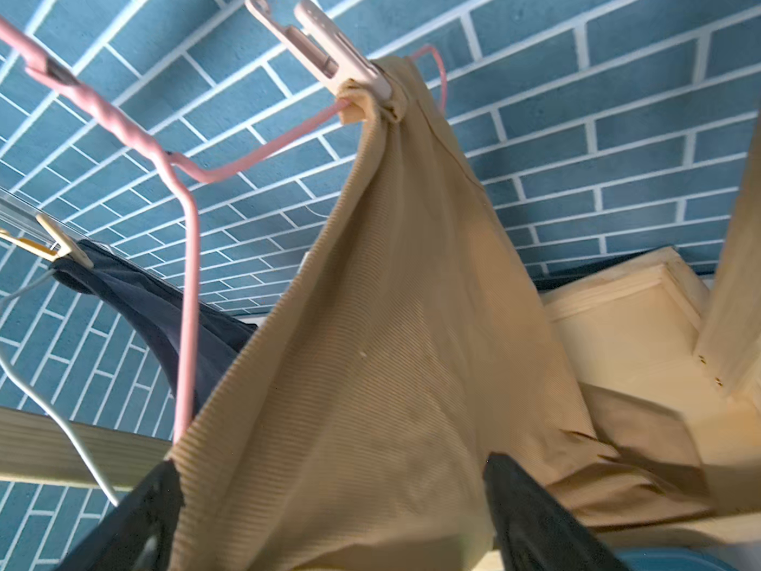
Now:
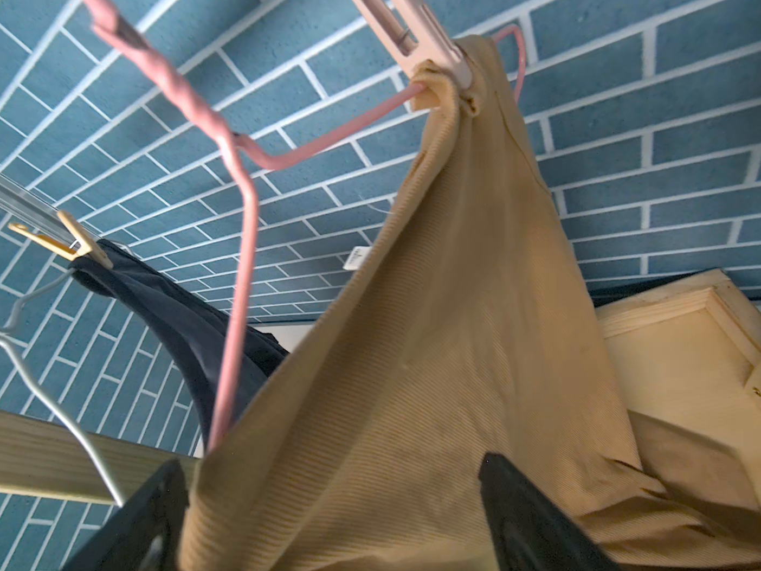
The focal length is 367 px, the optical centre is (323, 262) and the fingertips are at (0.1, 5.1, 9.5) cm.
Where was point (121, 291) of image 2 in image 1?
[101, 289]
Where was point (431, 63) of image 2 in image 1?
[352, 81]
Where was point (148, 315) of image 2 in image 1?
[129, 312]
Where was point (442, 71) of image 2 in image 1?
[362, 87]
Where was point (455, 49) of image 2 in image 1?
[371, 67]
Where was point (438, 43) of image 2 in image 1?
[356, 63]
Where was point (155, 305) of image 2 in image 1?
[136, 301]
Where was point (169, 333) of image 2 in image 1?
[150, 328]
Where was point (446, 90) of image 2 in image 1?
[368, 103]
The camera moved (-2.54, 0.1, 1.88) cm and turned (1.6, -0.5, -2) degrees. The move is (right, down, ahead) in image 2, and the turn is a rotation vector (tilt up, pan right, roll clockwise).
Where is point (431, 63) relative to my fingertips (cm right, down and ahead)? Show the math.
Same point in image 1: (352, 81)
Lens distortion: small
Without the rotation = (352, 81) rotated by (-1.6, 0.5, 2) degrees = (361, 95)
Disparity in x = 361 − 431 = -70 px
Pixels from centre = 361 − 323 = 38 px
Depth = (focal length × move right − pixels from centre × move ahead) / disparity = (367 × (-2.54) − 38 × 1.88) / (-70) = (-932.18 − 71.44) / (-70) = -1003.62 / (-70) = 14.3 cm
Right of the camera ≈ 4.2 cm
Down from the camera ≈ -7.3 cm
Offset = (right, down, depth) − fingertips = (4.2, -7.3, 14.3) − (0.1, 5.1, 9.5) = (4.1, -12.4, 4.8) cm
Is that point where the fingertips would close? no
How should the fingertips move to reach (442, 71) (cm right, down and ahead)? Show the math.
Same point in image 1: (362, 87)
Lens distortion: small
Without the rotation = (362, 87) rotated by (-1.6, 0.5, 2) degrees = (371, 101)
Disparity in x = 371 − 442 = -71 px
Pixels from centre = 371 − 323 = 48 px
Depth = (focal length × move right − pixels from centre × move ahead) / disparity = (367 × (-2.54) − 48 × 1.88) / (-71) = (-932.18 − 90.24) / (-71) = -1022.42 / (-71) = 14.4 cm
Right of the camera ≈ 4.6 cm
Down from the camera ≈ -7.0 cm
Offset = (right, down, depth) − fingertips = (4.6, -7.0, 14.4) − (0.1, 5.1, 9.5) = (4.5, -12.1, 4.9) cm
Is that point where the fingertips would close? no
